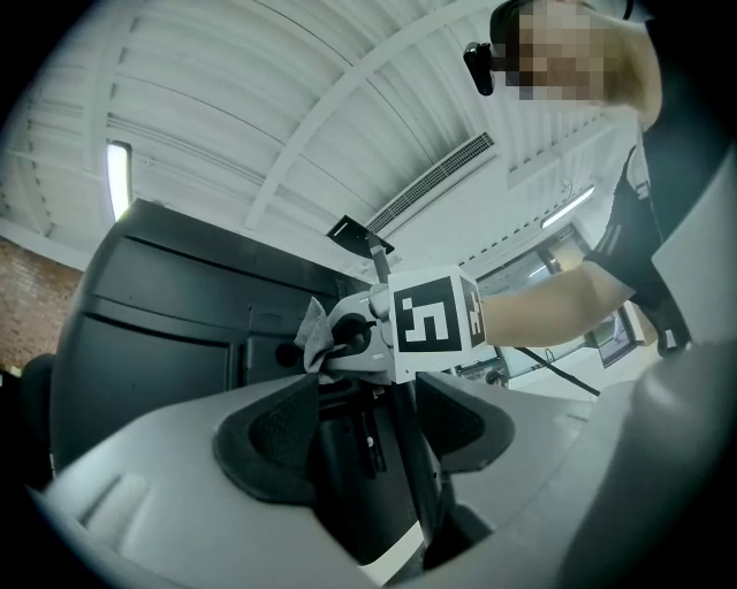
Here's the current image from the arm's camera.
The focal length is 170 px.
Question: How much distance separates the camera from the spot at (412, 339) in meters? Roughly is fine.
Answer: I'd estimate 0.13 metres.

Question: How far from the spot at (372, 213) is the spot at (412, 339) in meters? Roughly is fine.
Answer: They're about 1.89 metres apart.

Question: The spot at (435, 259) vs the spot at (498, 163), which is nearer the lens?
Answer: It looks like the spot at (498, 163) is nearer.

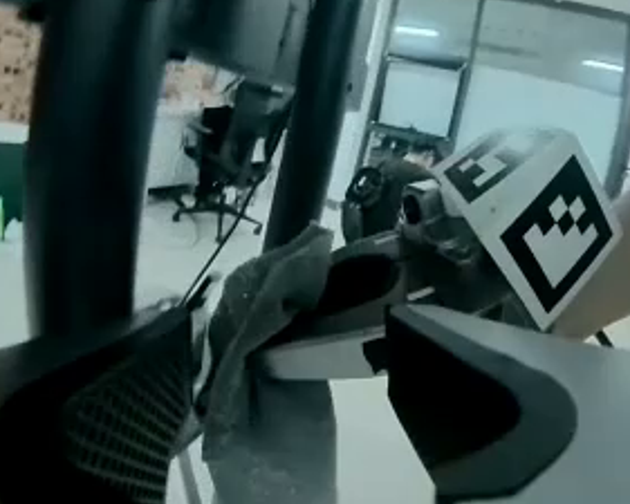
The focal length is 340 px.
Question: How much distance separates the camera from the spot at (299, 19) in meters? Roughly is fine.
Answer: I'd estimate 0.34 metres.

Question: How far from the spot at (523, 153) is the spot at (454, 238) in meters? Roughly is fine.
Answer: They're about 0.05 metres apart.

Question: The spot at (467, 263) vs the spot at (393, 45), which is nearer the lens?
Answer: It looks like the spot at (467, 263) is nearer.

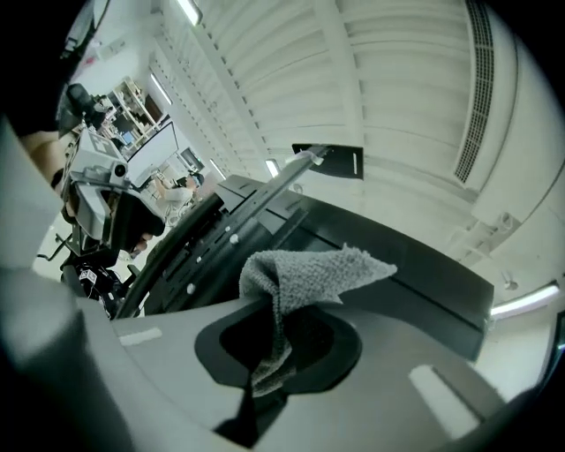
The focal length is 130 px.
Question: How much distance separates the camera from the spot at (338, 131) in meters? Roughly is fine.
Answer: I'd estimate 1.22 metres.

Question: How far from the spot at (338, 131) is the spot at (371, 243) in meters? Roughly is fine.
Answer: They're about 1.50 metres apart.

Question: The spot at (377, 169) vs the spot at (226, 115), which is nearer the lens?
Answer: It looks like the spot at (377, 169) is nearer.

